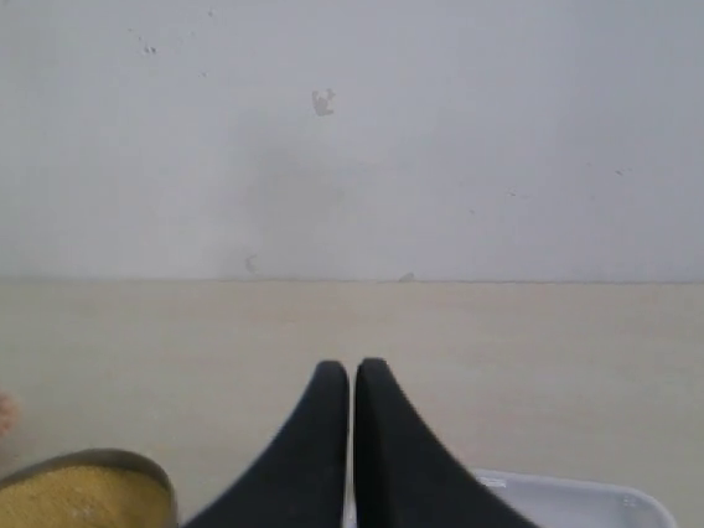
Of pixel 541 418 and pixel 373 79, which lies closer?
pixel 541 418

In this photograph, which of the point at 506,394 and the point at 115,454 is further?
the point at 506,394

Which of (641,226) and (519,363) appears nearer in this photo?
(519,363)

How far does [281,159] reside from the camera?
0.744m

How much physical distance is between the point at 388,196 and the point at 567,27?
26.4 cm

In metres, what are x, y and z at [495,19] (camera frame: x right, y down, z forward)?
(0.146, -0.250, 0.618)

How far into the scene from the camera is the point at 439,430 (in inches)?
19.97

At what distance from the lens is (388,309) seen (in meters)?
0.723

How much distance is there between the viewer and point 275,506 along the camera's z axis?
0.070 meters

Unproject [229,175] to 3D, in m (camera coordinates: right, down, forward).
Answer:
(-0.154, -0.112, 0.769)

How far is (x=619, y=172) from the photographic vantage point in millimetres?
658

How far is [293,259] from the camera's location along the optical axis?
0.807m

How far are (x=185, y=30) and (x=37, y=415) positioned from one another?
43.6cm

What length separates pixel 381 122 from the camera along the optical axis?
696 millimetres

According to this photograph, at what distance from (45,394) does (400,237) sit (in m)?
0.426

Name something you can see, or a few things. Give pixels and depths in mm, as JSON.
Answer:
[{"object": "millet", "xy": [58, 519], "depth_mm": 382}, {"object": "tray", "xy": [605, 519], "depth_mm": 404}]

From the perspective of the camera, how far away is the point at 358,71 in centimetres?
67.4

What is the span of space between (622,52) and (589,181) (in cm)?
13.7
